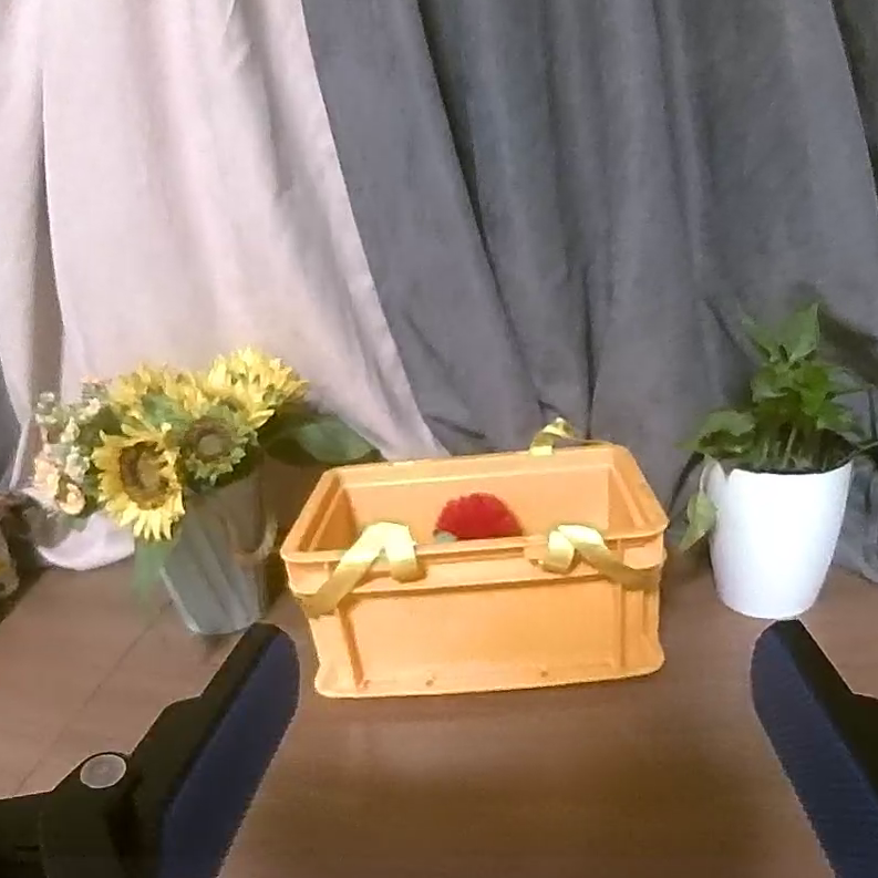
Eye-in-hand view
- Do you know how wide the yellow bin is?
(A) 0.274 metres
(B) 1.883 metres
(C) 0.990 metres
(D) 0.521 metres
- A
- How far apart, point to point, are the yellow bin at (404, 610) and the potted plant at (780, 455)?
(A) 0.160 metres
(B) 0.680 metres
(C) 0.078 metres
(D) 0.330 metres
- D
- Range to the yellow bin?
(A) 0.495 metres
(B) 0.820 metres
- A
